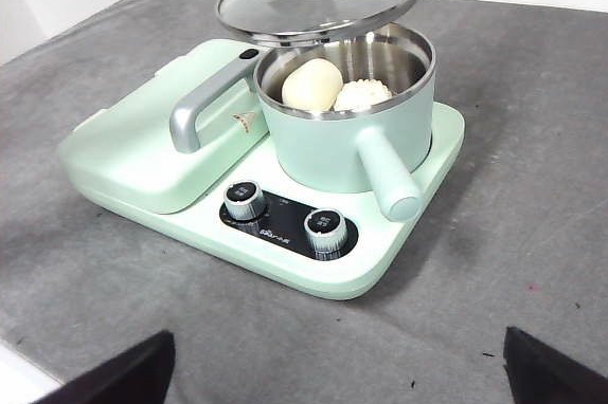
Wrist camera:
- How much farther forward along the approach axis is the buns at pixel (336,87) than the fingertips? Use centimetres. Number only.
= 35.0
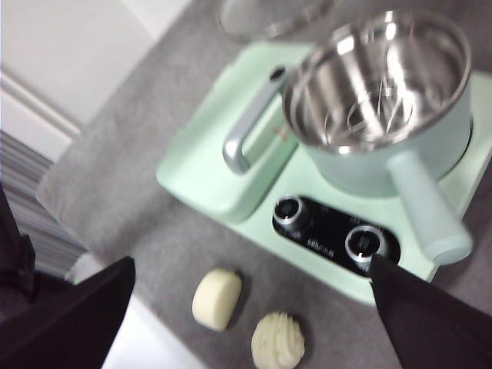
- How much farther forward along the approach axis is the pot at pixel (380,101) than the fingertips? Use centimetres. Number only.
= 22.5
